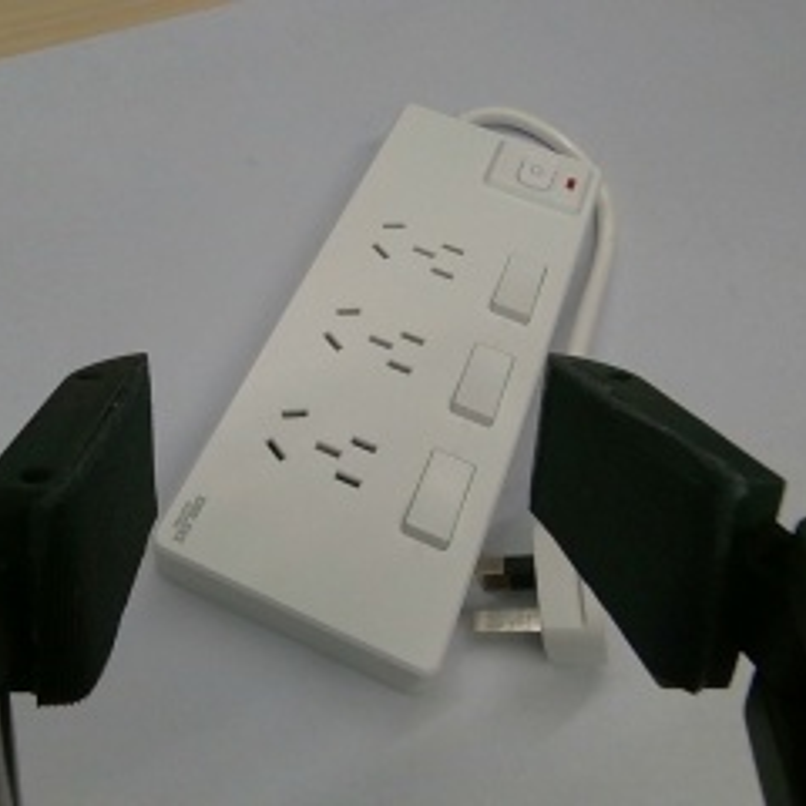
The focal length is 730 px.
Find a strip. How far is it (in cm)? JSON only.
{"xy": [377, 387], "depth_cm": 23.2}
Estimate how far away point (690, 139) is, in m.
0.33
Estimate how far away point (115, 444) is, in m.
0.09
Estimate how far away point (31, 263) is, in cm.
28.1
